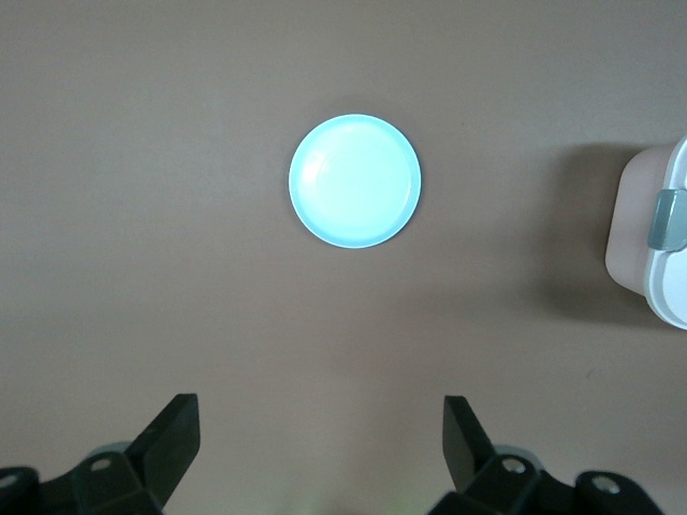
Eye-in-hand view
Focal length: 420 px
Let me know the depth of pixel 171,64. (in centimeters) Approx. 59.0 centimeters.
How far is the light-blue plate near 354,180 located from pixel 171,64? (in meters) Approx. 0.310 meters.
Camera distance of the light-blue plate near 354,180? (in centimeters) Approx. 59.6 centimeters.
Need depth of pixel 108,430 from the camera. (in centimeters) Approx. 69.0 centimeters.
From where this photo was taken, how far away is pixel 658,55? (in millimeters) Approx. 554 millimeters.
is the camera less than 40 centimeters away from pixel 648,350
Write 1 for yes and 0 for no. 0
